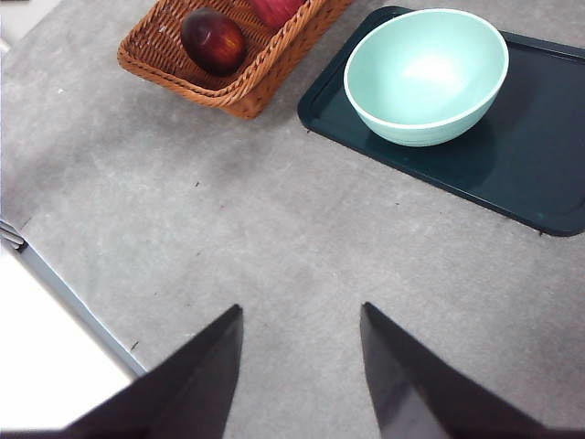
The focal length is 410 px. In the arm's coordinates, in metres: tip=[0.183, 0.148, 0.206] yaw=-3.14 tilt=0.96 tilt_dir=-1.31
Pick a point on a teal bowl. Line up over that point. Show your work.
Teal bowl: pixel (423, 77)
Where the gripper would land: (393, 402)
Error right in the image ≈ 0.058 m
Error up in the image ≈ 0.263 m
Image right, in the arm's axes = (cos(yaw), sin(yaw)) = (cos(-3.14), sin(-3.14)) = (-1.000, -0.002)
Image up, in the arm's axes = (-sin(yaw), cos(yaw)) = (0.002, -1.000)
Move = error right × image right + error up × image up = 0.058 × (-1.000, -0.002) + 0.263 × (0.002, -1.000) = (-0.057, -0.263) m
Goal = tip + move = (0.183, 0.148) + (-0.057, -0.263) = (0.126, -0.115) m
Length of the move = √((-0.057)² + (-0.263)²) = 0.269 m
Lined up before moving (within 0.02 m)? 0.269 ≥ 0.02, so no
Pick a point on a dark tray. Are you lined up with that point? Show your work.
Dark tray: pixel (516, 165)
Where the gripper would land: (393, 402)
Error right in the image ≈ 0.112 m
Error up in the image ≈ 0.163 m
Image right, in the arm's axes = (cos(yaw), sin(yaw)) = (cos(-3.14), sin(-3.14)) = (-1.000, -0.002)
Image up, in the arm's axes = (-sin(yaw), cos(yaw)) = (0.002, -1.000)
Move = error right × image right + error up × image up = 0.112 × (-1.000, -0.002) + 0.163 × (0.002, -1.000) = (-0.112, -0.163) m
Goal = tip + move = (0.183, 0.148) + (-0.112, -0.163) = (0.071, -0.015) m
Length of the move = √((-0.112)² + (-0.163)²) = 0.198 m
Lined up (within 0.02 m)? 0.198 ≥ 0.02, so no
